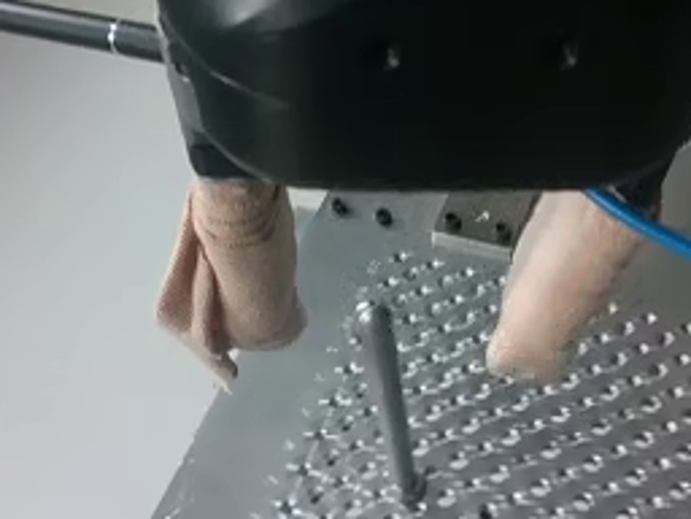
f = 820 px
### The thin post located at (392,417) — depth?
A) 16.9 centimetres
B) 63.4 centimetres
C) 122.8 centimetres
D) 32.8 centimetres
D)

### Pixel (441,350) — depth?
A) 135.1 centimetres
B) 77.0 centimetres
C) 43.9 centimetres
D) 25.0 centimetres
C)

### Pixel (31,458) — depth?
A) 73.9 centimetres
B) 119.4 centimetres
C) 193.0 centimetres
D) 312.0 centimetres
B)

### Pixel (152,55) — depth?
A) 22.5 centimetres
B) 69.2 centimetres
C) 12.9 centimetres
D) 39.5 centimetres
B)

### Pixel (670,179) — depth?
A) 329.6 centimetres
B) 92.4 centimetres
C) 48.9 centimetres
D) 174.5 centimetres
C)

